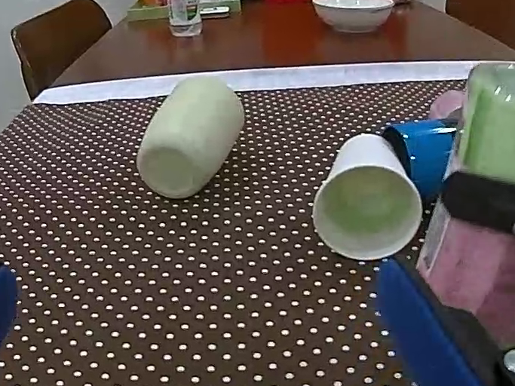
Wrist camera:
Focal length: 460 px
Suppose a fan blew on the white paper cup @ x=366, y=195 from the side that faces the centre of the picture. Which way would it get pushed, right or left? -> Right
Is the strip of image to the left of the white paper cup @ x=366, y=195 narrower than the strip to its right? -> No
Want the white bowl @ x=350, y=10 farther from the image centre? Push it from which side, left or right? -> Left
